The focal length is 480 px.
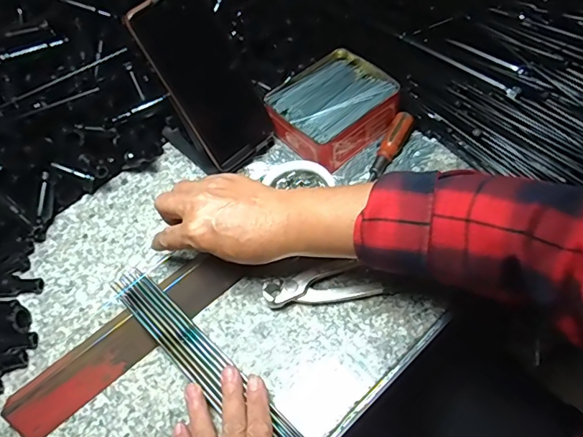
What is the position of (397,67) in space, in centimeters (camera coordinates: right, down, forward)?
(12.2, -17.2, 54.0)

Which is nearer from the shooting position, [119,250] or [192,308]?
[192,308]

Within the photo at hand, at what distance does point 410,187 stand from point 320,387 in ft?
0.59

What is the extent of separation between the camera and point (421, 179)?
0.34 metres

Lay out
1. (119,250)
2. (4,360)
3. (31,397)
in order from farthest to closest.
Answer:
(119,250), (4,360), (31,397)

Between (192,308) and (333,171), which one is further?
(333,171)

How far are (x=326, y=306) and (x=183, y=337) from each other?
0.405 ft

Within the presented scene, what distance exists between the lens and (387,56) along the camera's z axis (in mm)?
552

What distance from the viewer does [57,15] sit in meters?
0.54

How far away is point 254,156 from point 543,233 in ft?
1.06

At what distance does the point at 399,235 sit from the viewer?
0.34 metres

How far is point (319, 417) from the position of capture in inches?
14.84

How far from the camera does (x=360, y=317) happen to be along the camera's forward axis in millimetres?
418

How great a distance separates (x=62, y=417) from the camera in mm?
404

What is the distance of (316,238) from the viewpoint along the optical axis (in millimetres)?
368

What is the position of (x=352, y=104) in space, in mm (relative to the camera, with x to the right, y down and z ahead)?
(67, -122, 512)

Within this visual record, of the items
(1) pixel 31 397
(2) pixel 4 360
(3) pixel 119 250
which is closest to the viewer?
(1) pixel 31 397

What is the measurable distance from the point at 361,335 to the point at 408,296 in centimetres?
5.5

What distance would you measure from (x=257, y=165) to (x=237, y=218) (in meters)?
0.16

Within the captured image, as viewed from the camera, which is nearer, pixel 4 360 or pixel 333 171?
pixel 4 360

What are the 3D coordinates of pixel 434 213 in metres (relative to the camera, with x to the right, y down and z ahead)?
(0.099, -0.003, 0.326)

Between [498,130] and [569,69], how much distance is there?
96 millimetres

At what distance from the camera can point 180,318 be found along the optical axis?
16.40 inches
